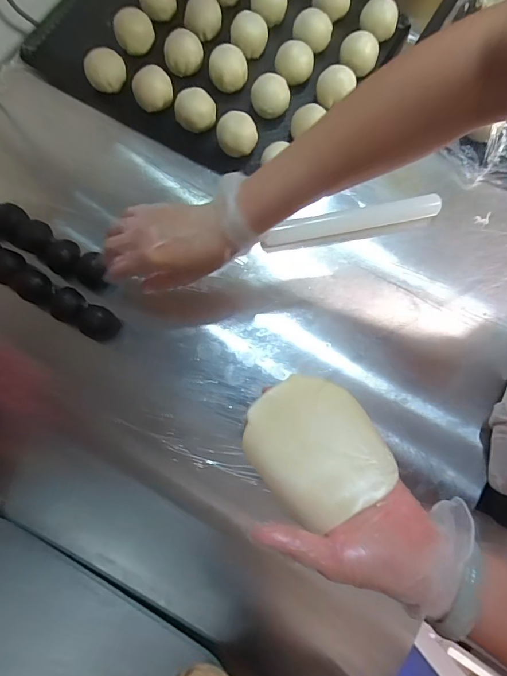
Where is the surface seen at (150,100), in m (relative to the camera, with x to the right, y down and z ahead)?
(-0.135, -0.311, 0.518)

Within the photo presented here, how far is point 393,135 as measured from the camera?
282mm

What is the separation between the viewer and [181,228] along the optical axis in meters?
0.346

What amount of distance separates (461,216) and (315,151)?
31.2 cm

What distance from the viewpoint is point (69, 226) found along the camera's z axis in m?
0.497

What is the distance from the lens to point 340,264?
496mm

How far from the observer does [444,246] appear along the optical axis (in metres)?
0.498

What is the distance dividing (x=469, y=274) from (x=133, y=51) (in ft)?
1.805

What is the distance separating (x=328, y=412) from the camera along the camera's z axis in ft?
0.999

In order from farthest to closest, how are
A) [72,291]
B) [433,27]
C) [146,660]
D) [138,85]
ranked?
[433,27], [138,85], [72,291], [146,660]

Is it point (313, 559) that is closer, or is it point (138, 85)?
point (313, 559)

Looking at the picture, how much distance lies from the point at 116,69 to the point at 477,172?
0.494 metres

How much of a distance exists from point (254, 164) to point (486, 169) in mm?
299

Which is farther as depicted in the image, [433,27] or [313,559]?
[433,27]

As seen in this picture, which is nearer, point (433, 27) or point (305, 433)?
point (305, 433)

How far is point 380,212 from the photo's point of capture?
490mm

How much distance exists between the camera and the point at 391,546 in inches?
10.12

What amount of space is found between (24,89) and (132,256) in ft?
1.369

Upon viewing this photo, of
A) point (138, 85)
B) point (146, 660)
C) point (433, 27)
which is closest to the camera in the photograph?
point (146, 660)

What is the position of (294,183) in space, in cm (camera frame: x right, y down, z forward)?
(3.2, -12.0, 30.8)

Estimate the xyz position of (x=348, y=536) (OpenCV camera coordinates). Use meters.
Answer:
(0.062, 0.130, 0.261)

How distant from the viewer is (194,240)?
345mm

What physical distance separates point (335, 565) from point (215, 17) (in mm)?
665
